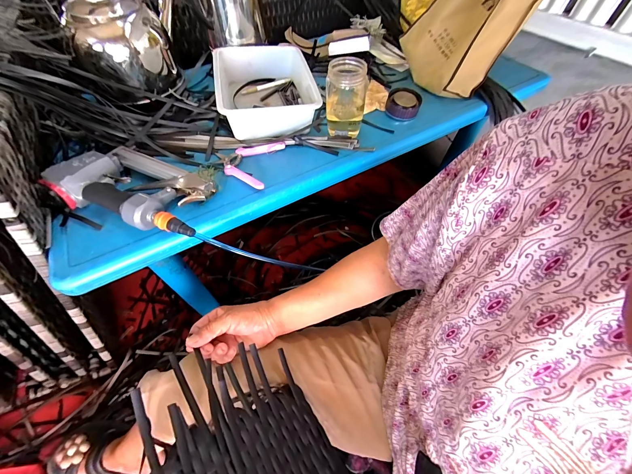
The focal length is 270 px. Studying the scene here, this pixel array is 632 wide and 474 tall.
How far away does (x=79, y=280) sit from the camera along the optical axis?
1.325 feet

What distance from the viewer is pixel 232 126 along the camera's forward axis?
55.0 cm

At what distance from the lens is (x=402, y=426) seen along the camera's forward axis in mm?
347

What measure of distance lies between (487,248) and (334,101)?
0.47 meters

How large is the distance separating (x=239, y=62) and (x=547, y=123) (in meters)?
0.71

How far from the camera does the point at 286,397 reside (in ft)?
1.19

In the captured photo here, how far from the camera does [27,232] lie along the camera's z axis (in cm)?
38.4

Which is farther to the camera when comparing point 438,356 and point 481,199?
point 438,356

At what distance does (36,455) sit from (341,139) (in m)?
1.05

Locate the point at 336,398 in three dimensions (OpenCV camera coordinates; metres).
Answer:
(0.031, 0.239, 0.403)

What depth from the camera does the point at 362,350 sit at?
445mm

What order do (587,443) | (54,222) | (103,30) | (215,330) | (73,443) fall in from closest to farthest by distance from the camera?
(587,443) → (215,330) → (54,222) → (103,30) → (73,443)

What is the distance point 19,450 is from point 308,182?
96.2 cm

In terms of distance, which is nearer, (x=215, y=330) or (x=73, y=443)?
(x=215, y=330)

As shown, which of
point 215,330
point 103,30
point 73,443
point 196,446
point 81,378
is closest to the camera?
point 196,446

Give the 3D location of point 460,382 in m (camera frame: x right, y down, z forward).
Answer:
(0.108, 0.109, 0.204)

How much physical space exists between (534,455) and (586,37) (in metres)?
1.00

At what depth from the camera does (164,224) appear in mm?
426

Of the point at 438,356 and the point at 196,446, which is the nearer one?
the point at 438,356

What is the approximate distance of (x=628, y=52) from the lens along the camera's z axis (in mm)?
659

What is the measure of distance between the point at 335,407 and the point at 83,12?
2.796 ft

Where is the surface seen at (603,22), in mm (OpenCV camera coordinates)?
(702, -526, 665)

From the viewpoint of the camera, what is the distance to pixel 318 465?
324 mm
